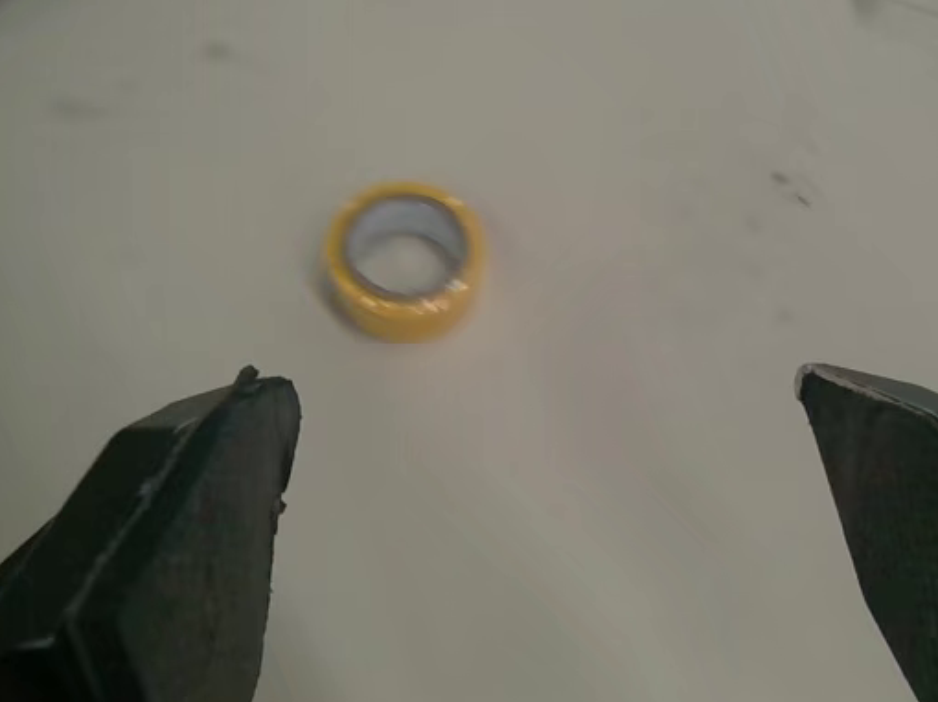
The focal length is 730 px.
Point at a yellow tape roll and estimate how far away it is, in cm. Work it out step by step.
Location: (396, 208)
Opposite edges: (324, 261), (482, 261)
Apparent size = 482 - 324 = 158 px
True size: about 4.5 cm
Depth = focal length * true size / apparent size = 730 * 4.5 / 158 = 20.8 cm
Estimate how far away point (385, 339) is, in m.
0.214
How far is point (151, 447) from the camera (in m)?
0.070
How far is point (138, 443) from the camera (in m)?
0.071
